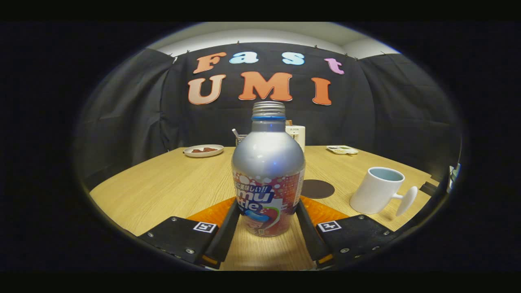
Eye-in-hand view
Roughly where is the bottle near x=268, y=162 relative to the camera, in millimeters? Use x right, y forward, z up for the axes and give x, y, z.
Answer: [4, 95, -8]
